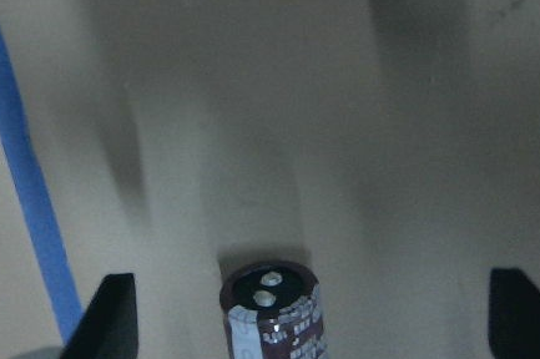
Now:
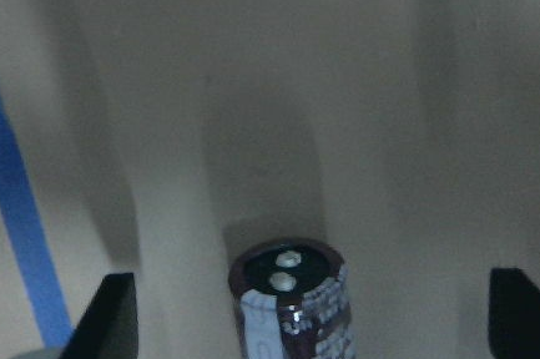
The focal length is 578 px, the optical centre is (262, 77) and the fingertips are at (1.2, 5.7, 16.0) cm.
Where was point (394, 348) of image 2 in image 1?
[364, 356]
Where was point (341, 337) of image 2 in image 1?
[314, 346]
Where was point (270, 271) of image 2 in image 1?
[254, 289]
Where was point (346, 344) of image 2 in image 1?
[318, 352]
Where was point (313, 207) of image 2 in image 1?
[293, 234]
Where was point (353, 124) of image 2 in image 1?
[329, 161]
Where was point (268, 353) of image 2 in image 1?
out of view
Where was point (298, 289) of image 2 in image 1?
[276, 305]
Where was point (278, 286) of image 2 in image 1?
[260, 302]
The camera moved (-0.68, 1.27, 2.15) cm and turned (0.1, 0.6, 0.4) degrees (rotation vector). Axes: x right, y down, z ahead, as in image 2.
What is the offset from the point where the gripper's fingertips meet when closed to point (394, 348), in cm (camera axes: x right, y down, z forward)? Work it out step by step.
In image 1: (364, 356)
Lens distortion: small
Without the rotation = (364, 356) rotated by (-0.1, -0.6, -0.4) degrees = (360, 356)
Disparity in x = 360 - 394 = -34 px
Pixels from centre = 360 - 262 = 98 px
Depth = (focal length × move right - pixels from centre × move ahead) / disparity = (578 × (-0.68) - 98 × 2.15) / (-34) = (-393.04 - 210.7) / (-34) = -603.74 / (-34) = 17.8 cm
Right of the camera = (x - centre x) × depth / focal length = (394 - 262) × 17.8 / 578 = 4.1 cm
Down from the camera = (y - centre y) × depth / focal length = (348 - 77) × 17.8 / 578 = 8.3 cm
Offset = (right, down, depth) - fingertips = (4.1, 8.3, 17.8) - (1.2, 5.7, 16.0) = (2.9, 2.6, 1.8) cm
Between the fingers? no
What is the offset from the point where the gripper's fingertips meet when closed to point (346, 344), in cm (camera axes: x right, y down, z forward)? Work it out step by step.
In image 1: (318, 352)
Lens distortion: small
Without the rotation = (318, 352) rotated by (-0.1, -0.6, -0.4) degrees = (314, 353)
Disparity in x = 314 - 346 = -32 px
Pixels from centre = 314 - 262 = 52 px
Depth = (focal length × move right - pixels from centre × move ahead) / disparity = (578 × (-0.68) - 52 × 2.15) / (-32) = (-393.04 - 111.8) / (-32) = -504.84 / (-32) = 15.8 cm
Right of the camera = (x - centre x) × depth / focal length = (346 - 262) × 15.8 / 578 = 2.3 cm
Down from the camera = (y - centre y) × depth / focal length = (344 - 77) × 15.8 / 578 = 7.3 cm
Offset = (right, down, depth) - fingertips = (2.3, 7.3, 15.8) - (1.2, 5.7, 16.0) = (1.1, 1.6, -0.2) cm
Between the fingers? maybe
